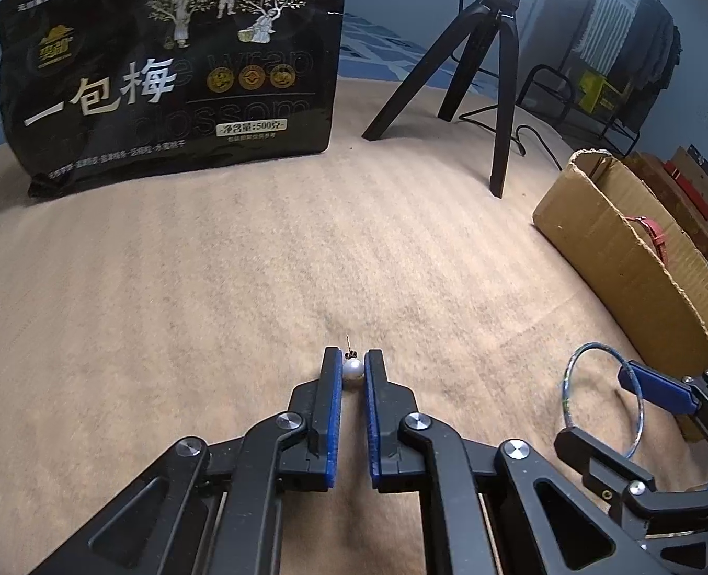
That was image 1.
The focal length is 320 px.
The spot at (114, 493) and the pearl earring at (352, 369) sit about 10.8 cm from each other.
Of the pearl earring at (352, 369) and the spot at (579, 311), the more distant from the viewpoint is the spot at (579, 311).
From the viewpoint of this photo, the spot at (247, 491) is 5.4 cm away.
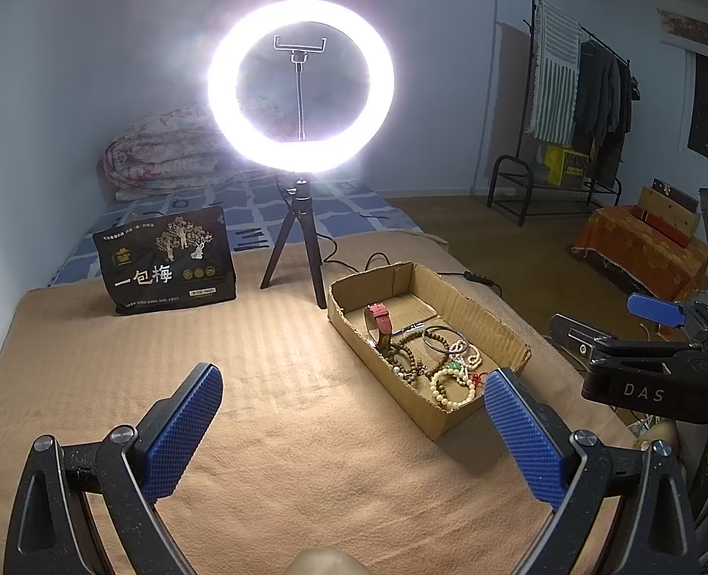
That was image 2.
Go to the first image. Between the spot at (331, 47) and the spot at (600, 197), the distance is 20.1 cm.
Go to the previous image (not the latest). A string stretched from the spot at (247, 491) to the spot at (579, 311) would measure 21.4 cm.
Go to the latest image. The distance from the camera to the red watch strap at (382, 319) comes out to 40.8 cm.
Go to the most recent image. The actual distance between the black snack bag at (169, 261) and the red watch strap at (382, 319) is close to 35.3 cm.
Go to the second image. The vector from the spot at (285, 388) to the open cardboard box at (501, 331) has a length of 29.6 cm.
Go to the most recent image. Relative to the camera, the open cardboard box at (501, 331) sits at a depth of 40.9 cm.
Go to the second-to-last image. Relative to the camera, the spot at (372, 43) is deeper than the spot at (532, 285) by 40.0 cm.
